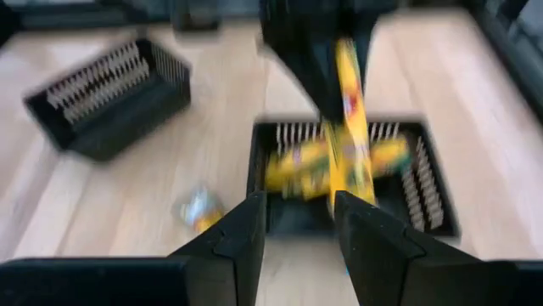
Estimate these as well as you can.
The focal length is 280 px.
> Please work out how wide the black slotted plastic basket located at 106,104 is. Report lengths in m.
0.15 metres
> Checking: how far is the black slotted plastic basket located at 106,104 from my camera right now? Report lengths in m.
0.35 metres
